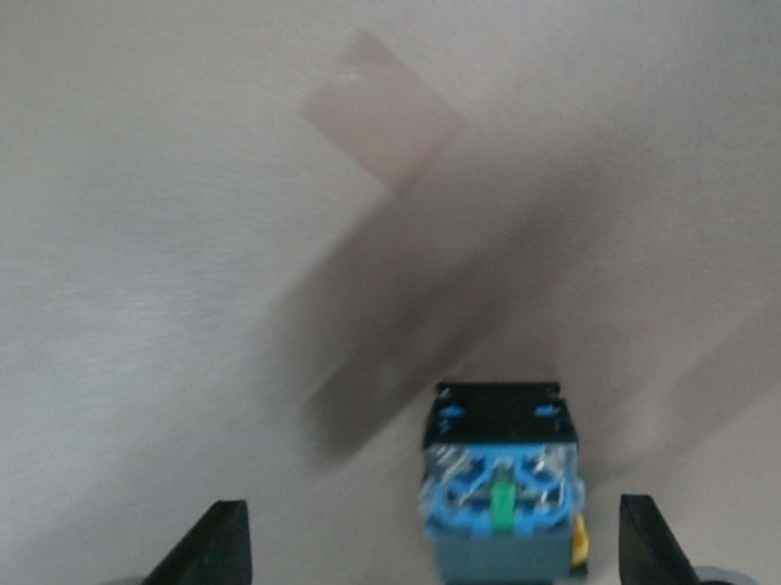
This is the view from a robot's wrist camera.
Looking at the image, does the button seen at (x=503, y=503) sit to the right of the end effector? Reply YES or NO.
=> YES
